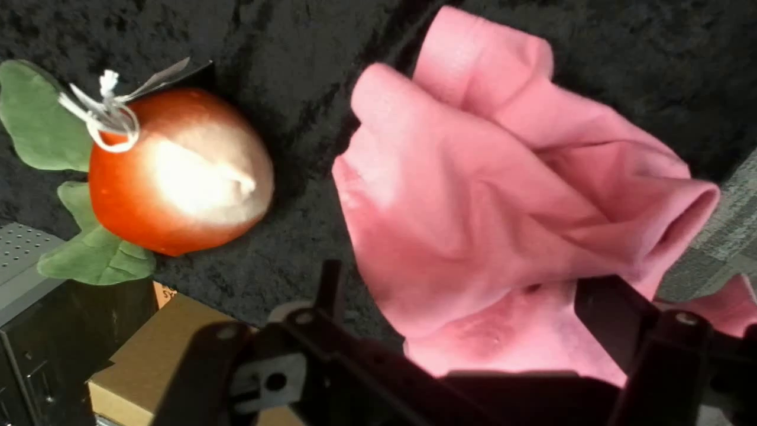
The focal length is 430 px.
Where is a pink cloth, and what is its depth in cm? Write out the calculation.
Position in the image: (503, 178)
Endpoints: (352, 136), (656, 294)
Span in the image = √((656 - 352)² + (294 - 136)²) = 343 px
True span ≈ 12.3 cm
Distance from the camera = focal length × true span / span in the image = 430 × 12.3 / 343 = 15.4 cm
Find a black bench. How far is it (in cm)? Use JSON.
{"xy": [295, 47], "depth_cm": 20.3}
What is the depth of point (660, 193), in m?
0.14
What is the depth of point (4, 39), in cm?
25.1
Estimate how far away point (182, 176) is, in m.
0.18
